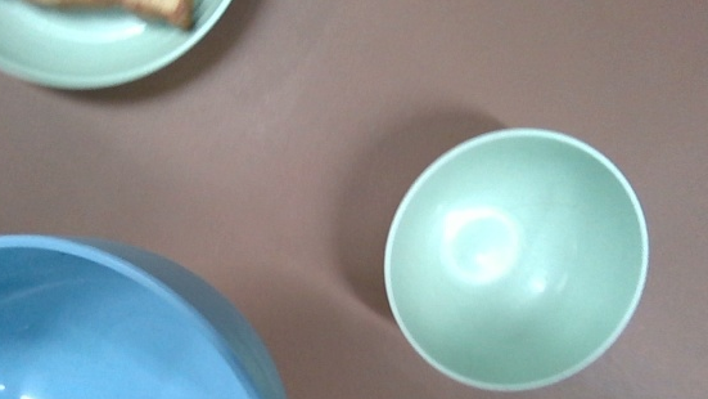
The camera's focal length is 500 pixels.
In reality, the mint-green bowl at <518, 241> is 13.4 cm wide.
The distance separating the light-blue cup at <79, 368> and the mint-green bowl at <518, 241> is roughly 24.7 cm.
